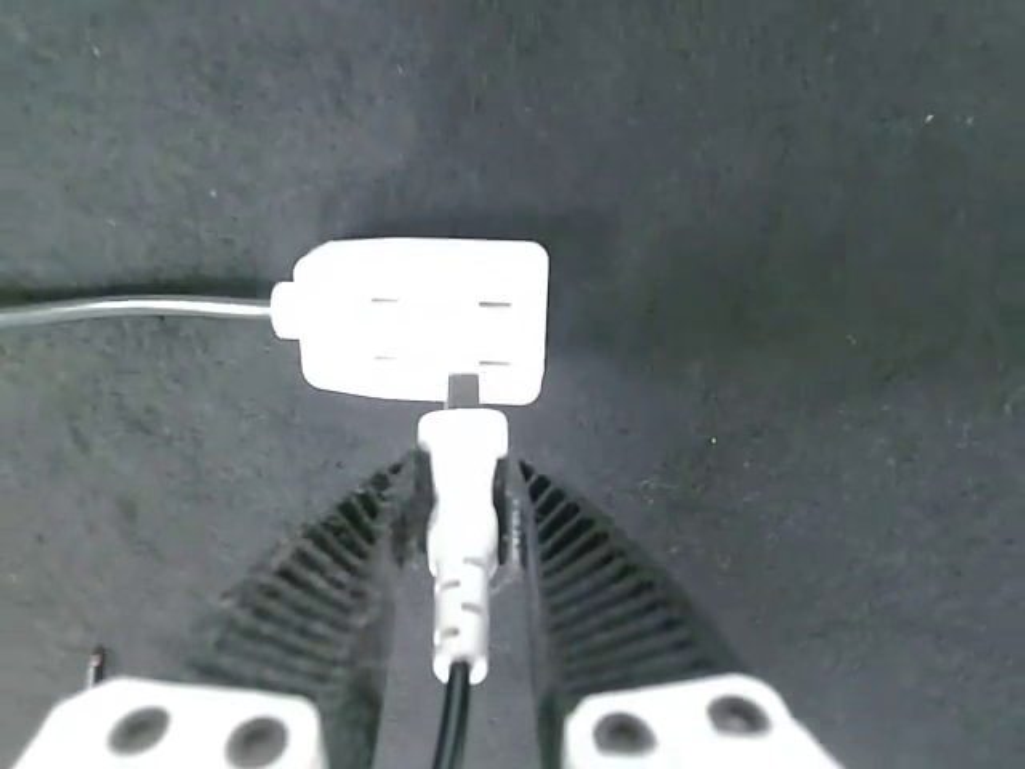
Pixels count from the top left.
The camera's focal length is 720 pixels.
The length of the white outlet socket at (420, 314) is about 5.7 cm.
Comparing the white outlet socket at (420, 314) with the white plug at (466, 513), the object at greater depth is the white outlet socket.
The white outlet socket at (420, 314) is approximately 3.3 cm in width.
